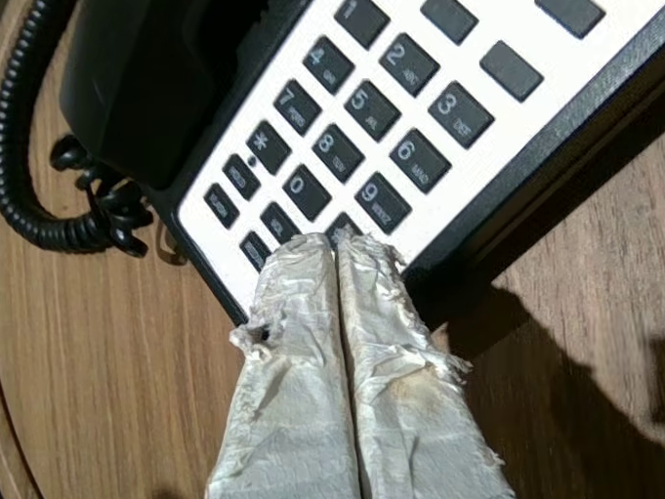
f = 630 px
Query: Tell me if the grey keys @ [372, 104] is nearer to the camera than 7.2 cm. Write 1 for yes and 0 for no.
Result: 0
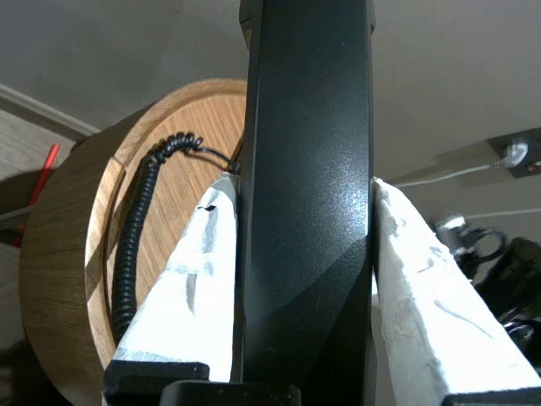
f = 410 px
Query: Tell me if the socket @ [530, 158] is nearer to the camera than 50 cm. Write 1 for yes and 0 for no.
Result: 0
